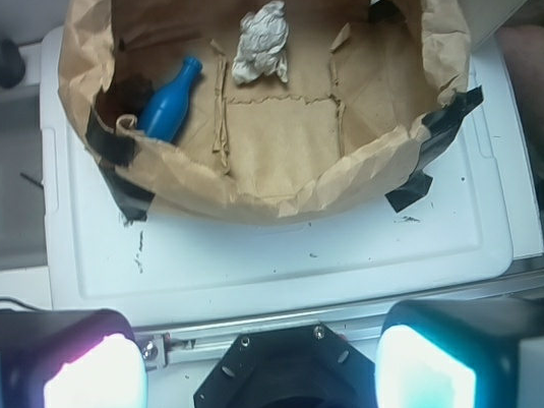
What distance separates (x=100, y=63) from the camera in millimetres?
200

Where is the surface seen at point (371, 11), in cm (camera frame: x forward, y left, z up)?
(29.9, -8.9, 17.1)

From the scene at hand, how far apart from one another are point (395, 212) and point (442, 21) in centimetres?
15.6

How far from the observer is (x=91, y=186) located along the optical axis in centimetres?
30.2

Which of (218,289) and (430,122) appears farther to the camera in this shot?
(218,289)

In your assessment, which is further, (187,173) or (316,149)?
(316,149)

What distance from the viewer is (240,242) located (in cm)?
29.9

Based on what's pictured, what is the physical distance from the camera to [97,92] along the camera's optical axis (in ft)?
0.647

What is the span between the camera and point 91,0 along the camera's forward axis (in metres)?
0.197

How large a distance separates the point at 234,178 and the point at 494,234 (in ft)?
0.796

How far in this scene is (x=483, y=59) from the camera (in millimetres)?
326

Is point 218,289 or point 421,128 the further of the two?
point 218,289

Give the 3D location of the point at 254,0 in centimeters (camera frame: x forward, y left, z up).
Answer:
(29.7, 1.5, 18.2)

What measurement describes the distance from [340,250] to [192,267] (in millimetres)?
132

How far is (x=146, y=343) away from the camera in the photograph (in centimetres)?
28.3

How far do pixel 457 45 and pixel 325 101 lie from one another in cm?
12.3

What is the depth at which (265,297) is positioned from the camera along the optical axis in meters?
0.295

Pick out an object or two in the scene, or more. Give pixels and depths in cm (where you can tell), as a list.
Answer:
- metal rail (345, 314)
- bag (273, 188): 29.9 cm
